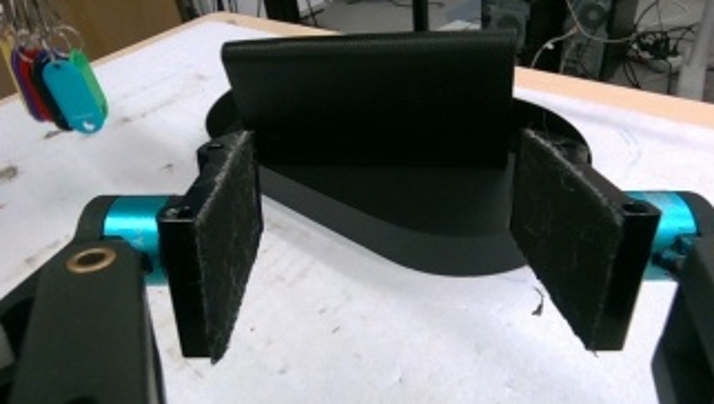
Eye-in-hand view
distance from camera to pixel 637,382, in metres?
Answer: Estimated at 0.205 metres.
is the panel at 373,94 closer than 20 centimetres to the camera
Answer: nope
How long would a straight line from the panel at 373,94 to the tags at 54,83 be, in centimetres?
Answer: Roughly 19.1 centimetres in a straight line.
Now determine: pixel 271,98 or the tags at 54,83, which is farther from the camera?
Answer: That's pixel 271,98.
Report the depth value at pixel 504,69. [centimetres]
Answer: 28.1 centimetres from the camera.
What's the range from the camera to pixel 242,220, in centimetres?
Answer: Roughly 9.8 centimetres from the viewpoint.
